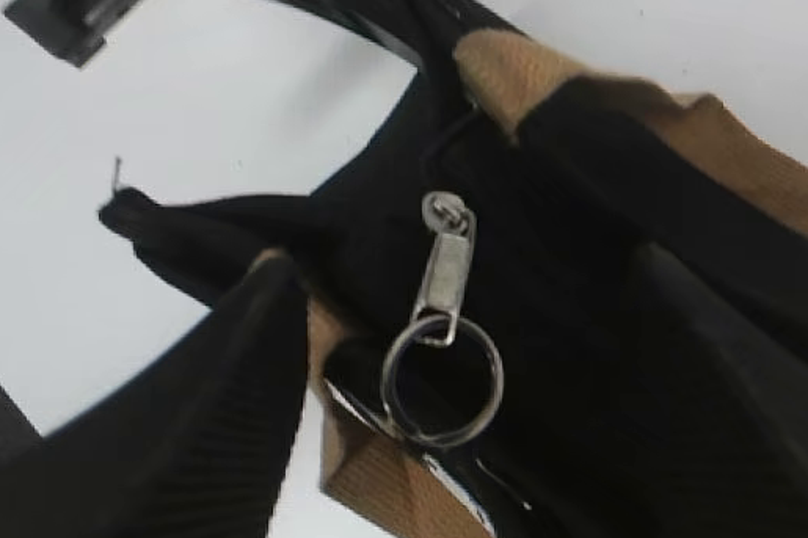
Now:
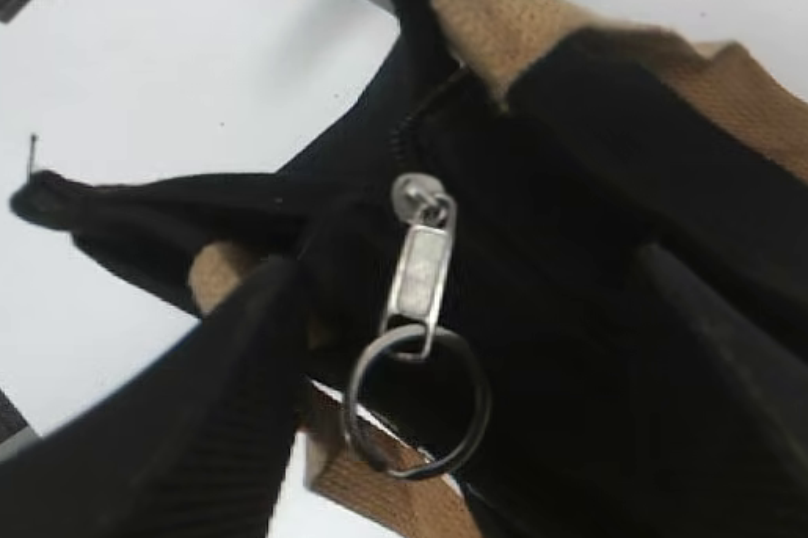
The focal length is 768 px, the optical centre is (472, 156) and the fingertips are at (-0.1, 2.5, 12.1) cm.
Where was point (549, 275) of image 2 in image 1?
[552, 275]
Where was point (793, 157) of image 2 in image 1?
[762, 197]
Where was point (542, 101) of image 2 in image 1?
[546, 135]
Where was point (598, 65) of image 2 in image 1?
[591, 108]
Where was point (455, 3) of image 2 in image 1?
[473, 55]
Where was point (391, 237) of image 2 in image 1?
[420, 244]
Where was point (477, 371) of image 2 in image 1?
[493, 352]
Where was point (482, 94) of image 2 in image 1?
[495, 129]
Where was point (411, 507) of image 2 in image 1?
[413, 513]
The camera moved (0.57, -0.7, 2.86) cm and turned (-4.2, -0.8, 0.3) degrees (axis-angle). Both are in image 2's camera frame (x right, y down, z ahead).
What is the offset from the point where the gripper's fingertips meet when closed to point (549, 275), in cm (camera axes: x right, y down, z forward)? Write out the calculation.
Match in image 1: (552, 275)
Lens distortion: small
Without the rotation = (552, 275) rotated by (4.2, 0.8, -0.3) degrees = (563, 218)
Shift in y = 218 - 275 = -57 px
Pixels from centre = 218 - 156 = 62 px
Depth = (focal length * move down - pixels from centre * move ahead) / shift = (768 * (-0.7) - 62 * 2.86) / (-57) = (-537.6 - 177.32) / (-57) = -714.92 / (-57) = 12.5 cm
Right of the camera = (x - centre x) * depth / focal length = (549 - 472) * 12.5 / 768 = 1.3 cm
Down from the camera = (y - centre y) * depth / focal length = (275 - 156) * 12.5 / 768 = 1.9 cm
From the fingertips = (right, down, depth) - fingertips = (1.3, 1.9, 12.5) - (-0.1, 2.5, 12.1) = (1.4, -0.6, 0.4) cm
If I closed now, would that point be between the fingertips? maybe
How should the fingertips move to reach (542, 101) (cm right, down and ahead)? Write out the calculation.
Match in image 1: (546, 135)
Lens distortion: small
Without the rotation = (546, 135) rotated by (4.2, 0.8, -0.3) degrees = (557, 78)
Shift in y = 78 - 101 = -23 px
Pixels from centre = 78 - 156 = -78 px
Depth = (focal length * move down - pixels from centre * move ahead) / shift = (768 * (-0.7) - (-78) * 2.86) / (-23) = (-537.6 - (-223.08)) / (-23) = -314.52 / (-23) = 13.7 cm
Right of the camera = (x - centre x) * depth / focal length = (542 - 472) * 13.7 / 768 = 1.2 cm
Down from the camera = (y - centre y) * depth / focal length = (101 - 156) * 13.7 / 768 = -1.0 cm
From the fingertips = (right, down, depth) - fingertips = (1.2, -1.0, 13.7) - (-0.1, 2.5, 12.1) = (1.3, -3.5, 1.6) cm
If I closed now, would that point be between the fingertips? no
